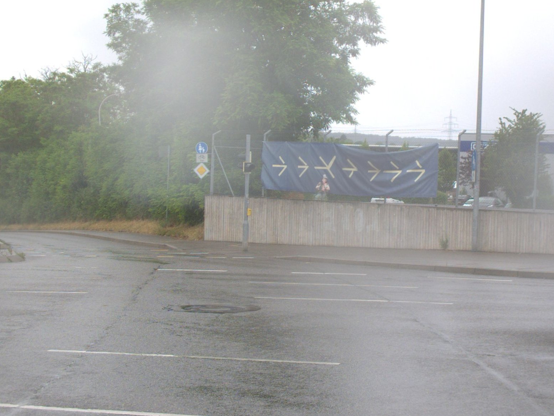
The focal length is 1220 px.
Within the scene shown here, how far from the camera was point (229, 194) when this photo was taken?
3967 centimetres

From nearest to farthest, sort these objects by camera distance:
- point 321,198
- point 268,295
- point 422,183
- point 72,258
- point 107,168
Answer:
point 268,295
point 72,258
point 422,183
point 321,198
point 107,168

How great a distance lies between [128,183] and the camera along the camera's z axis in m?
63.4

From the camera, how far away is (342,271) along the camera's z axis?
2530cm

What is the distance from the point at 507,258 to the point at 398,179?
6279mm

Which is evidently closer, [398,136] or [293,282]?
[293,282]

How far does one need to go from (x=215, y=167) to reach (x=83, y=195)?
3371cm

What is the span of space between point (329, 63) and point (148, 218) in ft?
65.8

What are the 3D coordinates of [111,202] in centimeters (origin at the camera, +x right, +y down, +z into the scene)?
(-898, -28, 6629)

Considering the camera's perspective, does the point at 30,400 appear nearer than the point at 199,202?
Yes

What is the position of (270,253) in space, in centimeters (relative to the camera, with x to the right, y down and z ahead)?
(-18, 121, 3246)

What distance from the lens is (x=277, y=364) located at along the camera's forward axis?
11.3 m

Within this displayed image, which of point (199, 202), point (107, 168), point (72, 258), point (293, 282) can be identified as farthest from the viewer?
point (107, 168)

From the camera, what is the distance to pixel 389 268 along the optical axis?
88.1 feet

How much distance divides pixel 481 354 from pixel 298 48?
28991mm

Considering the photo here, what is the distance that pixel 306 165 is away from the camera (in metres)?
37.4

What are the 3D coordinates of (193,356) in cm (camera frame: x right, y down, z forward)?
(-82, 145, 1202)

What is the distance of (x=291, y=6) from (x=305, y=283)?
2060 cm

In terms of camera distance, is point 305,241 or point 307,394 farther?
point 305,241

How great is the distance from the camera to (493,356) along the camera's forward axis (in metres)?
12.0

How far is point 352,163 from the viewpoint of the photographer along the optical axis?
36044mm

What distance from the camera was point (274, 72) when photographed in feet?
142

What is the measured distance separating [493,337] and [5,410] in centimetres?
652
